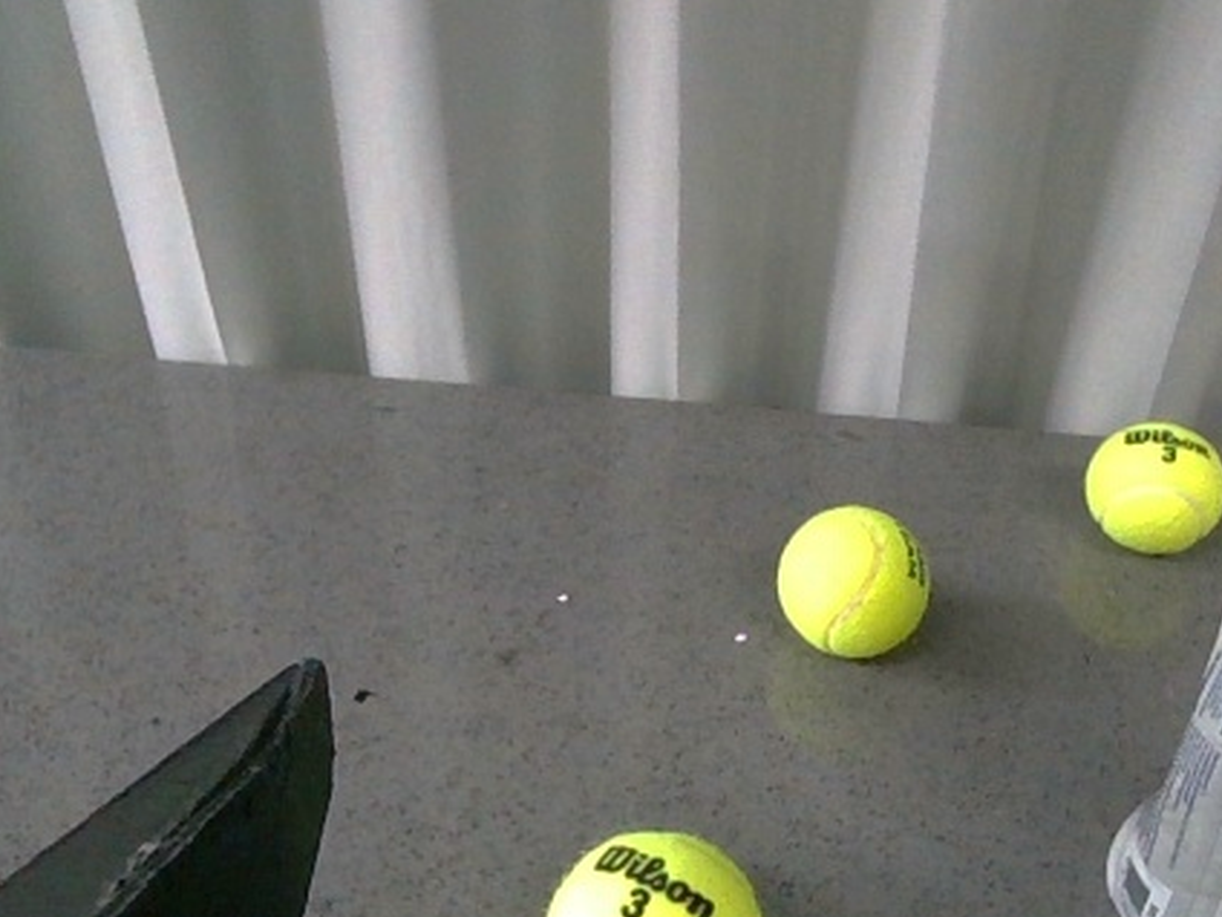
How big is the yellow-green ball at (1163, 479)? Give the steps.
Physical size ≈ 6.9 cm
Edge pixels: (1108, 535), (1204, 439)
Apparent size = √((1204 − 1108)² + (535 − 439)²) = 136 px
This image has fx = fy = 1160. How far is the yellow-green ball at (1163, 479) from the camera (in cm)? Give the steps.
Distance from the camera = focal length × physical size ÷ apparent size = 1160 × 6.9 ÷ 136 = 58.9 cm
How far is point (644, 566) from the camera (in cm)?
57.3
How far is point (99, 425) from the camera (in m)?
0.666
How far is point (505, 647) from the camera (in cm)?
51.6
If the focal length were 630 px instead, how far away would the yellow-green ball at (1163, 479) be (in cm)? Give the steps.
Distance from the camera = focal length × physical size ÷ apparent size = 630 × 6.9 ÷ 136 = 32.0 cm
